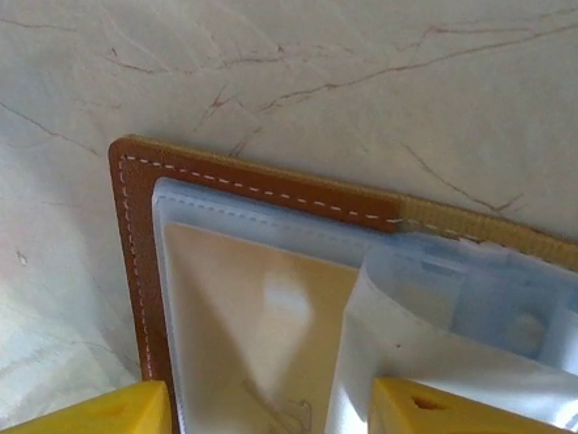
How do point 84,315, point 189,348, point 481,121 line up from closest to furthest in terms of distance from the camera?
point 481,121 → point 189,348 → point 84,315

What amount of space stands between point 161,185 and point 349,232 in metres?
0.039

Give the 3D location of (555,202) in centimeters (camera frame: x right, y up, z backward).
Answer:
(3.6, 0.2, -7.2)

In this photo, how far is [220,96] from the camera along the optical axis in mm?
91

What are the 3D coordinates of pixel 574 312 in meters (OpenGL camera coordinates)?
(0.038, -0.013, -0.071)

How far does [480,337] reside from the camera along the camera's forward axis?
0.078 meters

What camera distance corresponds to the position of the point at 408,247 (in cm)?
8.0

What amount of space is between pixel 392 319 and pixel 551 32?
46 millimetres

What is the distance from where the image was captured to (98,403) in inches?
3.14

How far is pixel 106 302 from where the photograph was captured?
142 mm

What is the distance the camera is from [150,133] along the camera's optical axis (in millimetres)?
103

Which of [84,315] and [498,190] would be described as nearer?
[498,190]

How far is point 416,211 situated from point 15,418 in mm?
231

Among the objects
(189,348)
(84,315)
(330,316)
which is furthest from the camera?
(84,315)

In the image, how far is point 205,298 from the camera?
107 millimetres

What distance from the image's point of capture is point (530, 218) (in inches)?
2.93

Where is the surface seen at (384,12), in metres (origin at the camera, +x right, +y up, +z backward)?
(0.013, 0.028, -0.071)

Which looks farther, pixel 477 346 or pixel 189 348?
pixel 189 348

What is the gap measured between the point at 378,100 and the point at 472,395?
1.86 inches

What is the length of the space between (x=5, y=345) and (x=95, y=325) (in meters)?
0.070

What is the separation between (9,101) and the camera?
0.122m

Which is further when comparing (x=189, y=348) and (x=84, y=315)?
(x=84, y=315)

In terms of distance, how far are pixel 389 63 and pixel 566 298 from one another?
0.040 meters
